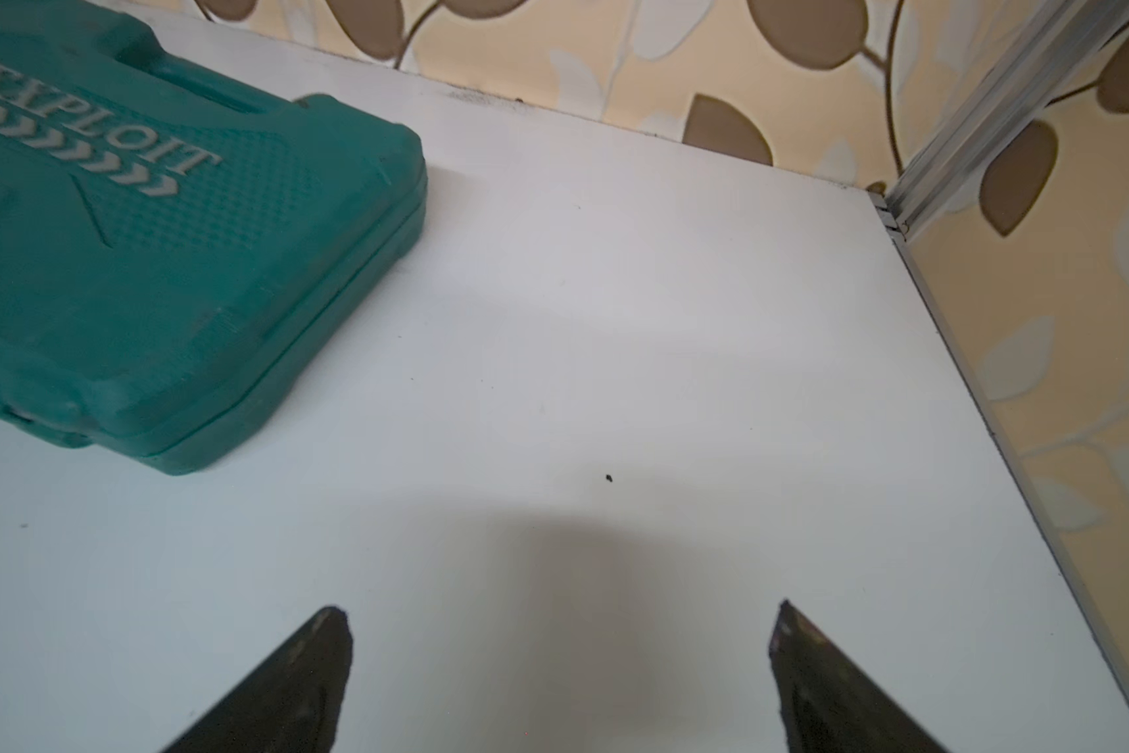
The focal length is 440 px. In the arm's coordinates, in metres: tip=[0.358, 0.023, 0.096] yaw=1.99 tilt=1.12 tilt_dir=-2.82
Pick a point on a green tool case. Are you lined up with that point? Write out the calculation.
Green tool case: pixel (162, 220)
Going straight down, the gripper lands at: (518, 683)
Gap right in the picture ≈ -0.160 m
Gap up in the picture ≈ 0.139 m
Picture right, in the arm's axes = (cos(yaw), sin(yaw)) = (cos(1.99), sin(1.99)) = (-0.407, 0.913)
Picture up, in the arm's axes = (-sin(yaw), cos(yaw)) = (-0.913, -0.407)
Move = gap right * picture right + gap up * picture up = -0.160 * (-0.407, 0.913) + 0.139 * (-0.913, -0.407) = (-0.062, -0.203) m
Target = tip + move = (0.358, 0.023) + (-0.062, -0.203) = (0.296, -0.180) m
Distance to move = sqrt((-0.062)^2 + (-0.203)^2) = 0.212 m
Lined up (within 0.02 m)? 0.212 >= 0.02, so no
